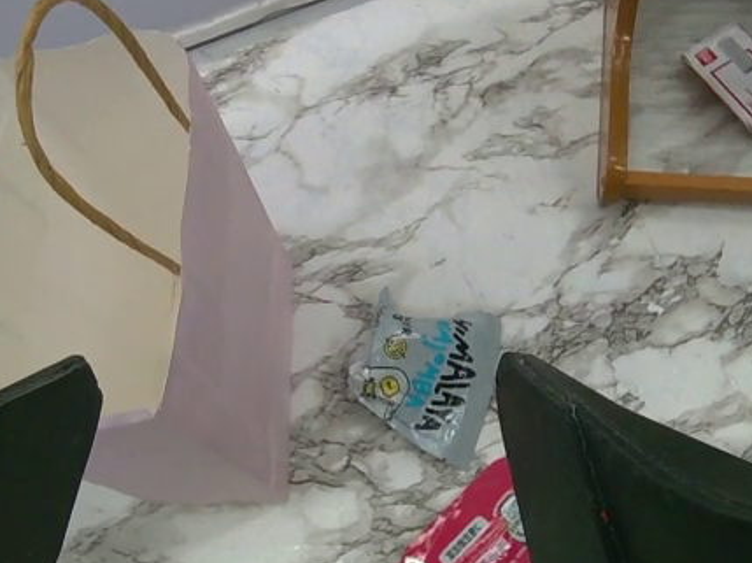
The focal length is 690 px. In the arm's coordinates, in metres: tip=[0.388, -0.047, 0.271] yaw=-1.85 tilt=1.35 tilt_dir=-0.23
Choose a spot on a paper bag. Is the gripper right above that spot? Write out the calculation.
Paper bag: at (83, 206)
Going straight down, the gripper lands at: (403, 526)
Gap right in the image ≈ -0.059 m
Gap up in the image ≈ 0.051 m
Image right, in the arm's axes = (cos(yaw), sin(yaw)) = (cos(-1.85), sin(-1.85)) = (-0.276, -0.961)
Image up, in the arm's axes = (-sin(yaw), cos(yaw)) = (0.961, -0.276)
Move = gap right × image right + gap up × image up = -0.059 × (-0.276, -0.961) + 0.051 × (0.961, -0.276) = (0.065, 0.043) m
New position = tip + move = (0.388, -0.047) + (0.065, 0.043) = (0.453, -0.004) m
Length of the move = √(0.065² + 0.043²) = 0.078 m
Lined up (within 0.02 m)? 0.078 ≥ 0.02, so no
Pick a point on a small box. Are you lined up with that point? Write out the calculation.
Small box: at (730, 60)
Going straight down, the gripper lands at: (403, 526)
Gap right in the image ≈ 0.229 m
Gap up in the image ≈ 0.277 m
Image right, in the arm's axes = (cos(yaw), sin(yaw)) = (cos(-1.85), sin(-1.85)) = (-0.276, -0.961)
Image up, in the arm's axes = (-sin(yaw), cos(yaw)) = (0.961, -0.276)
Move = gap right × image right + gap up × image up = 0.229 × (-0.276, -0.961) + 0.277 × (0.961, -0.276) = (0.203, -0.297) m
New position = tip + move = (0.388, -0.047) + (0.203, -0.297) = (0.591, -0.344) m
Length of the move = √(0.203² + (-0.297)²) = 0.360 m
Lined up (within 0.02 m)? 0.360 ≥ 0.02, so no
